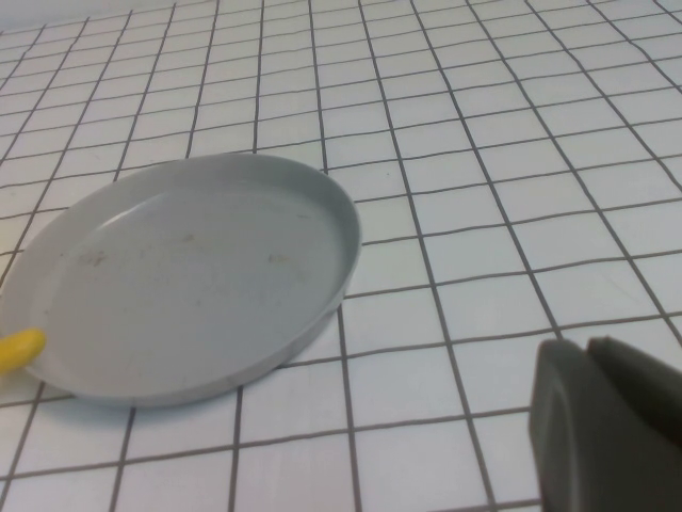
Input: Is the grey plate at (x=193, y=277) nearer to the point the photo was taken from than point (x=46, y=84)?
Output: Yes.
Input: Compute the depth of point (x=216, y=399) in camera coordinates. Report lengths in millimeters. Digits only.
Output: 293
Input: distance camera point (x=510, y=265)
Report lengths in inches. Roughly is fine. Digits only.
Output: 13
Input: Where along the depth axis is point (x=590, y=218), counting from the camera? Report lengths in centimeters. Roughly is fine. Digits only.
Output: 36
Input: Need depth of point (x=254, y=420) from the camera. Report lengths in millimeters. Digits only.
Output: 281
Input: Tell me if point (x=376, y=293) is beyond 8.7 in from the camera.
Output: Yes.
